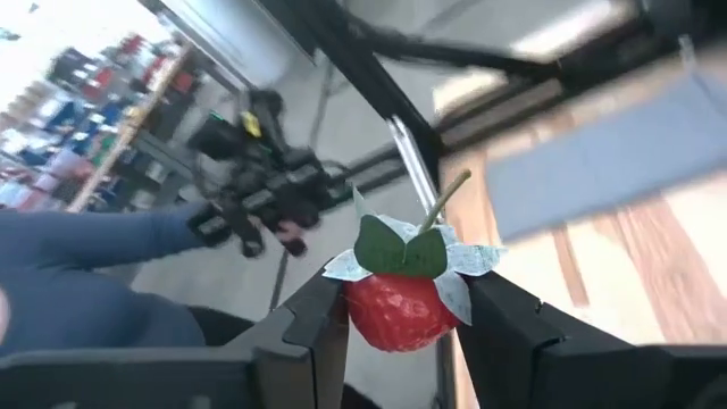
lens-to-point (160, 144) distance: 2.68 meters
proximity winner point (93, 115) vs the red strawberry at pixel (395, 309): the red strawberry at pixel (395, 309)
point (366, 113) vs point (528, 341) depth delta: 2.28 meters
